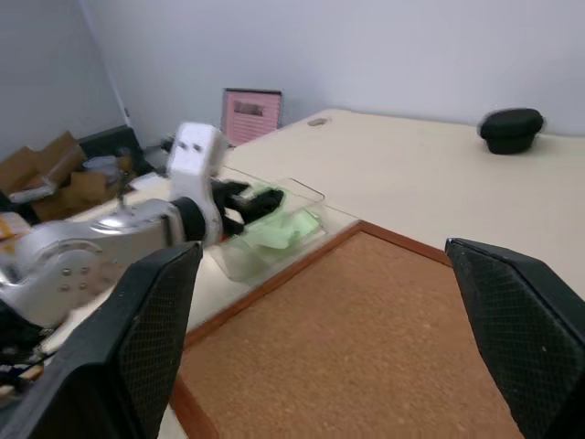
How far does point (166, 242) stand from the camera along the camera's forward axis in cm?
31.7

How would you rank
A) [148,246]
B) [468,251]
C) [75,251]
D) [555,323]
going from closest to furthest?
[555,323] < [468,251] < [75,251] < [148,246]

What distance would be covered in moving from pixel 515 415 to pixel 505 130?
568 mm

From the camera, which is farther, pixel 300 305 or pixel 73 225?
pixel 300 305

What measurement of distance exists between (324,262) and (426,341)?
143 millimetres

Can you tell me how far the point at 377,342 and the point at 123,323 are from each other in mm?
266

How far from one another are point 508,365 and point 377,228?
366 mm

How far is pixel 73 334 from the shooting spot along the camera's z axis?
61mm

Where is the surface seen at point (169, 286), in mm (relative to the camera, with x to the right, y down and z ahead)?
(-25, 14, 76)

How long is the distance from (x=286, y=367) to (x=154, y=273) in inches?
9.54

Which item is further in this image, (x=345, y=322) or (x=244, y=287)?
(x=244, y=287)

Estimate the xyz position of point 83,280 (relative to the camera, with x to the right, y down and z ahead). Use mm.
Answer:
(-147, 43, 258)

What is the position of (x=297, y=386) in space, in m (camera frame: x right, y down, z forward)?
(0.007, 0.126, 0.273)

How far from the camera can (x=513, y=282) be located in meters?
0.073

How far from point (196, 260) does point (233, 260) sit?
0.325 m

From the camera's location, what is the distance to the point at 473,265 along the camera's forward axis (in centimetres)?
8.9

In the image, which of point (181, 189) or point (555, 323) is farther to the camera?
point (181, 189)

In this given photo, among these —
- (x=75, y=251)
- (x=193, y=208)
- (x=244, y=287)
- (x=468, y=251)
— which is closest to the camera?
(x=468, y=251)

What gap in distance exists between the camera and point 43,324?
24.7cm

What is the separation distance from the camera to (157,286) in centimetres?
7.1

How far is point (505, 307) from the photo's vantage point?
0.247 ft

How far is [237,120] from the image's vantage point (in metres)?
1.229

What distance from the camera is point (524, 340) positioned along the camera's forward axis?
6.9 centimetres
